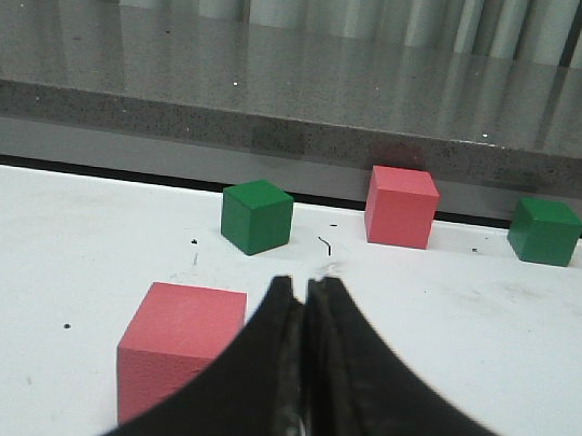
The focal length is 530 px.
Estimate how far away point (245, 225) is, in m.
0.468
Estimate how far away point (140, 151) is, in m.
0.577
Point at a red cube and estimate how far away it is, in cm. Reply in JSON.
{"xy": [403, 196], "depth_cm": 50.0}
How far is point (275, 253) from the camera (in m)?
0.485
